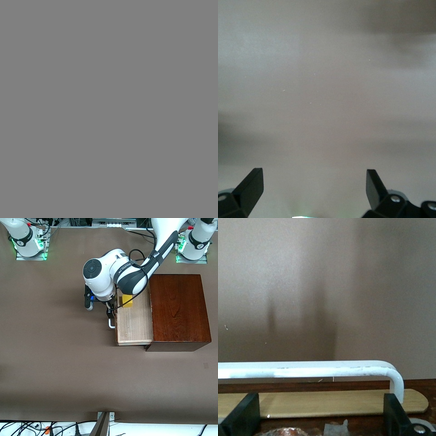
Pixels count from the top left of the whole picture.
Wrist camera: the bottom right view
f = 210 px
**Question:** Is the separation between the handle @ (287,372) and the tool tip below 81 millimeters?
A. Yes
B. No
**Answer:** A

